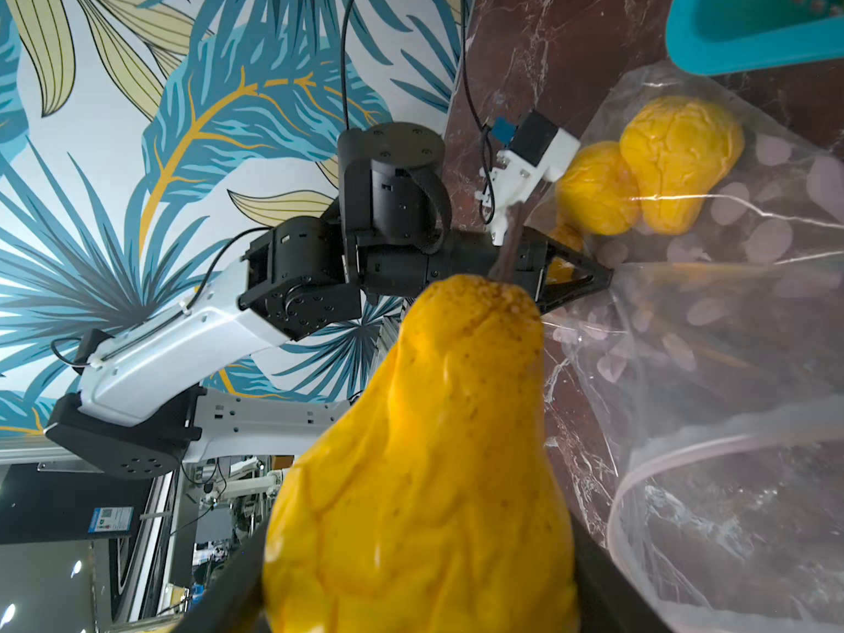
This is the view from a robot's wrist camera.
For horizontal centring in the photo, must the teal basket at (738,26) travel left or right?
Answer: left
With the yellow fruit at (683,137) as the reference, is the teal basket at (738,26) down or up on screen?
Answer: up
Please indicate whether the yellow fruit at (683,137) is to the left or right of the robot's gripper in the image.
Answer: right
